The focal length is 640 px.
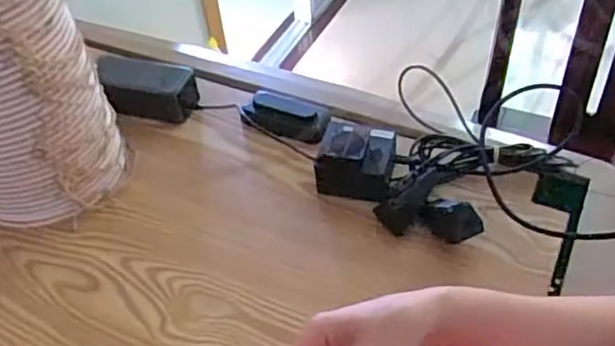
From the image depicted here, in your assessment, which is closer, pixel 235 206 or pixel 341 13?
pixel 235 206

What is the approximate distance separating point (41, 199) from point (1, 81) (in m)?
0.140

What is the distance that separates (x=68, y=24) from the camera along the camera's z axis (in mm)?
623

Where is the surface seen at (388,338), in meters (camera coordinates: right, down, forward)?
(0.053, 0.108, 0.415)

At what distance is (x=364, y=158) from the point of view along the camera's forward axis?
665mm

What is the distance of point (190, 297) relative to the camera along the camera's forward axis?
2.044ft

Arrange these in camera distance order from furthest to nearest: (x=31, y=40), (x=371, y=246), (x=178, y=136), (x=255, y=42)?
(x=255, y=42) > (x=178, y=136) > (x=371, y=246) > (x=31, y=40)

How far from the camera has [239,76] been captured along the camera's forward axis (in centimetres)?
86.9

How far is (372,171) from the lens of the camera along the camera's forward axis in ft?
2.173

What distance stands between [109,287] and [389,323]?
1.087ft

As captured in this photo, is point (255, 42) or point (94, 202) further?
point (255, 42)

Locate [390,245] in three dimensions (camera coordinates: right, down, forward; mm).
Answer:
(83, 72, 636)

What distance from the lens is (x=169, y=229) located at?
0.686m

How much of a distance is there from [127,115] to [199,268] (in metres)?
0.248

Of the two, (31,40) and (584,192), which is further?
(584,192)

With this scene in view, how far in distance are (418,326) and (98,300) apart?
1.129 ft

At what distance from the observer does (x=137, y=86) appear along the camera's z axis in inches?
30.69

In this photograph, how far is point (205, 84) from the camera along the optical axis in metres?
0.837

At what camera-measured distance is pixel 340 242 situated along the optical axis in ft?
2.123

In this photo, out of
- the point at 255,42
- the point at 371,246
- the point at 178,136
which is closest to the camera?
the point at 371,246

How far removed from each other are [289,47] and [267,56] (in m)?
0.086

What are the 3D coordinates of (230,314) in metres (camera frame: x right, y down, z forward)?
(-0.071, 0.132, 0.607)

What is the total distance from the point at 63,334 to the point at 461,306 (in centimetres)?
37.6
